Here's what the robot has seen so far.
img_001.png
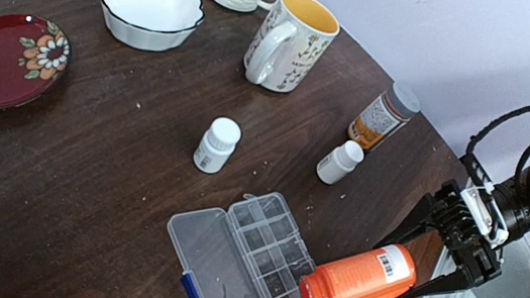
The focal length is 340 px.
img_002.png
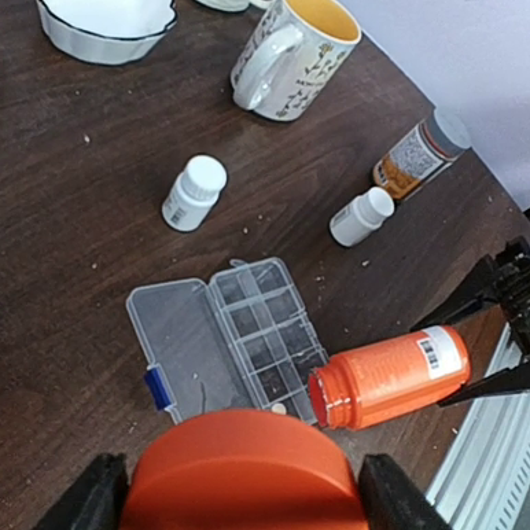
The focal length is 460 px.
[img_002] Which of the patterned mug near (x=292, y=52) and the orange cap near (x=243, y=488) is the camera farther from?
the patterned mug

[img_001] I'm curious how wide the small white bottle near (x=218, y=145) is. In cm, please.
~3.3 cm

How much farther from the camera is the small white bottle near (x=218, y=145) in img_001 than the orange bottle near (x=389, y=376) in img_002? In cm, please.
5.1 cm

